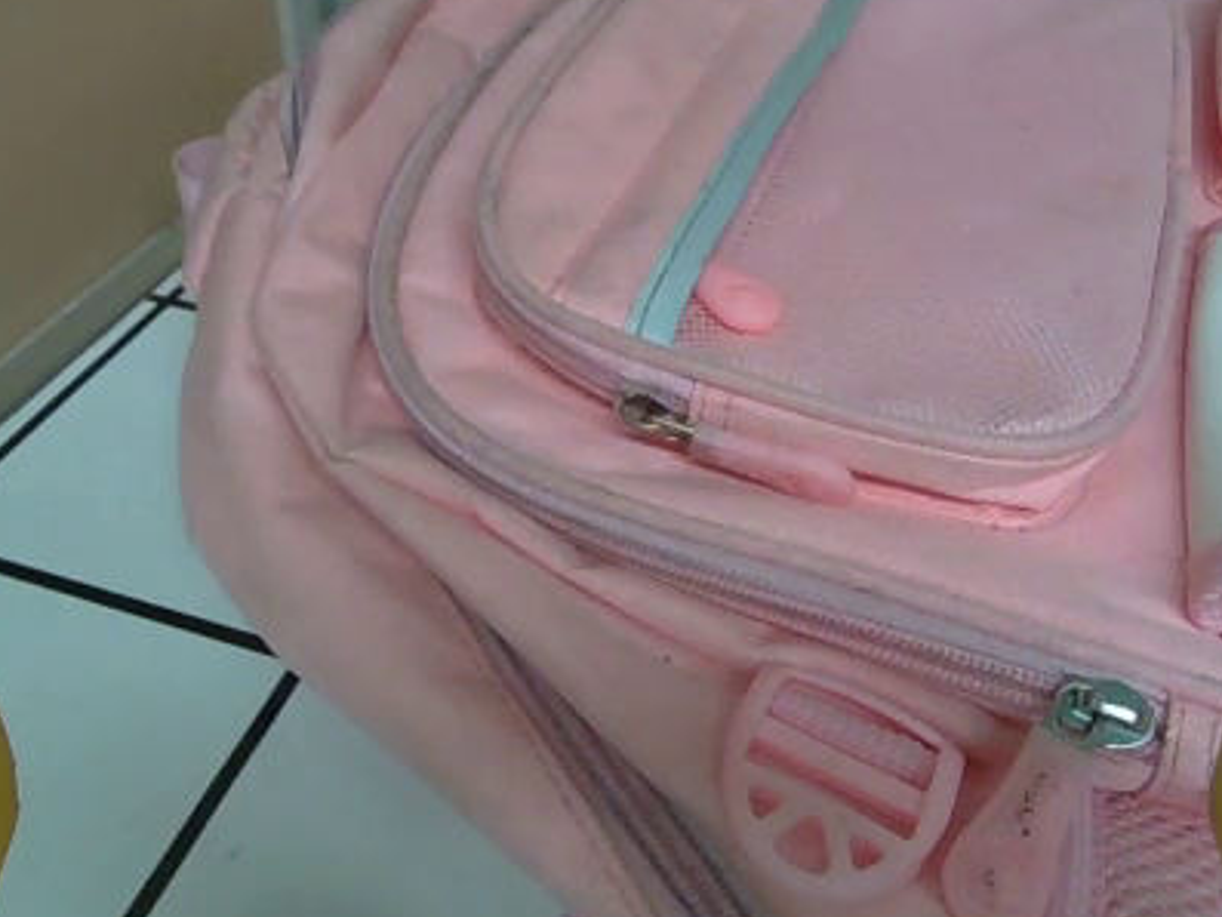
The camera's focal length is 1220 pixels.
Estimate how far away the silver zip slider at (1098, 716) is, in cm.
17.7
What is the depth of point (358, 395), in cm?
25.6
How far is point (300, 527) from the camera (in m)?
0.26
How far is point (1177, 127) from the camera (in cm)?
29.2
